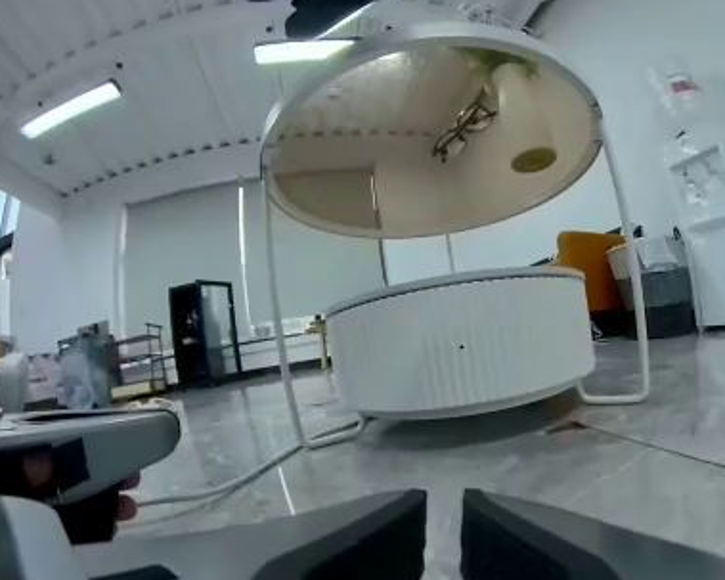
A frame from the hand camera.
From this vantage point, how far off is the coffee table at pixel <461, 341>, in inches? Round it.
Approximately 11 inches
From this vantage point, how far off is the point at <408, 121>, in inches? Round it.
Approximately 17 inches
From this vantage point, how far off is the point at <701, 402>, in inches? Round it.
Approximately 7 inches
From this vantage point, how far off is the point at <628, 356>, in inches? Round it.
Approximately 22 inches
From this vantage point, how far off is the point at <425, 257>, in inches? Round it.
Approximately 146 inches
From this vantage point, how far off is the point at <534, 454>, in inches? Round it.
Approximately 9 inches
